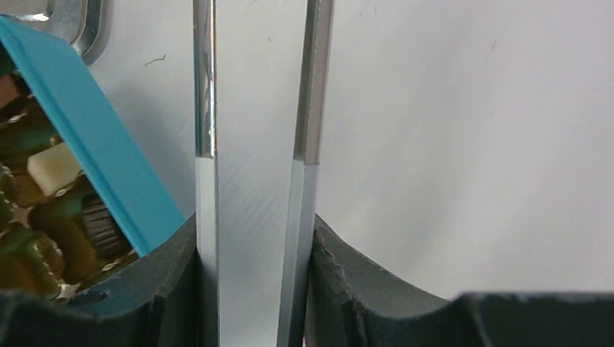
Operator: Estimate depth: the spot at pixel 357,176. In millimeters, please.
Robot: The spot at pixel 357,176 sits about 307 millimeters away.
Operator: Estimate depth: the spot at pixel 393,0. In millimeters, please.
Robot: The spot at pixel 393,0 sits about 324 millimeters away.
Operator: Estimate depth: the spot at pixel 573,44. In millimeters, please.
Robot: The spot at pixel 573,44 sits about 330 millimeters away.
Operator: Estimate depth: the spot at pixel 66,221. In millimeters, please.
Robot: The spot at pixel 66,221 sits about 235 millimeters away.
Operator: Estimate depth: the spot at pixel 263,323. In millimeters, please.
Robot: The spot at pixel 263,323 sits about 291 millimeters away.
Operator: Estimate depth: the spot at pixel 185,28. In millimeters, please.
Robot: The spot at pixel 185,28 sits about 309 millimeters away.
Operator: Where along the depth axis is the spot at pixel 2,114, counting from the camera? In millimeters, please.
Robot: Estimated at 208 millimeters.
